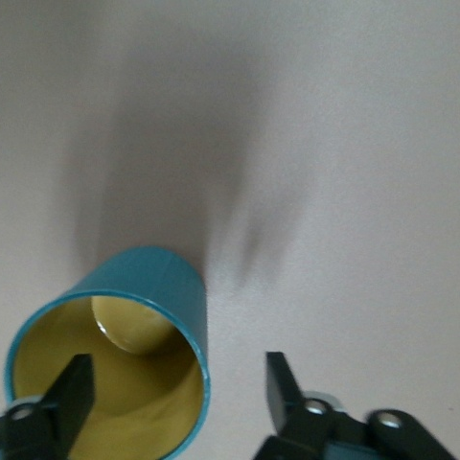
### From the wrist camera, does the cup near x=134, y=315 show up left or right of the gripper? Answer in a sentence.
I'm going with left.

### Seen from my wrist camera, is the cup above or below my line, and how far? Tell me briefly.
Approximately 0.3 cm up.

